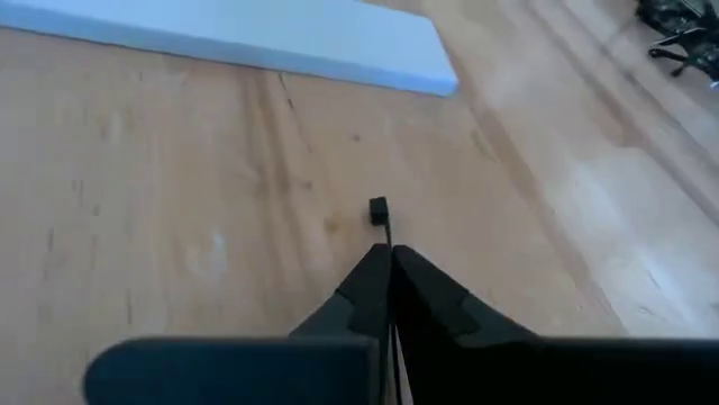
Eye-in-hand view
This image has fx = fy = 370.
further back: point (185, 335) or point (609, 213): point (609, 213)
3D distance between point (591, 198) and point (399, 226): 10 cm
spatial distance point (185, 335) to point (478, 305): 7 cm
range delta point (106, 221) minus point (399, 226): -3 cm
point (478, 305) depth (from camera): 7 cm
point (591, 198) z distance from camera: 16 cm
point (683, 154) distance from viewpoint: 21 cm
